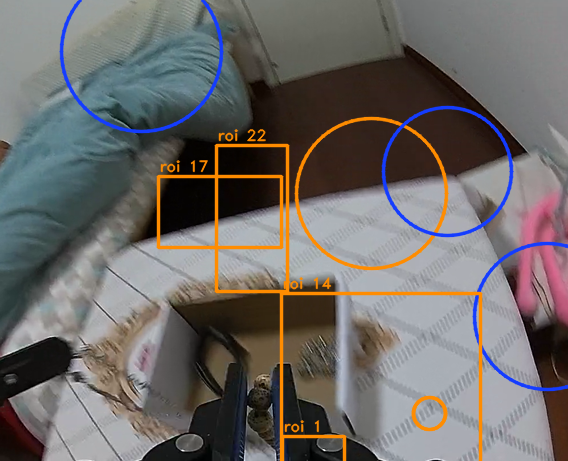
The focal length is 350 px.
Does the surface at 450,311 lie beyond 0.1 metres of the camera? yep
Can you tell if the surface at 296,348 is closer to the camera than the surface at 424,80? yep
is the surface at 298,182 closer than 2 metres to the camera yep
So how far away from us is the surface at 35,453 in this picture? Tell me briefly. Roughly 0.449 metres.
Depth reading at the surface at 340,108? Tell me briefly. Its depth is about 1.678 metres.
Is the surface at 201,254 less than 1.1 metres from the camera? yep
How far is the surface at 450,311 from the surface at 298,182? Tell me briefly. Around 1.060 metres.
